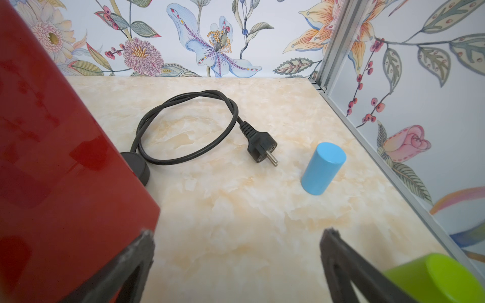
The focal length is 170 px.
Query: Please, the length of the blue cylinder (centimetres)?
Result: 6 centimeters
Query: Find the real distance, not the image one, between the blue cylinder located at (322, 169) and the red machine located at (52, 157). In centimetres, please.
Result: 21 centimeters
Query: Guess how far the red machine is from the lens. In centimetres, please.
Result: 8 centimeters
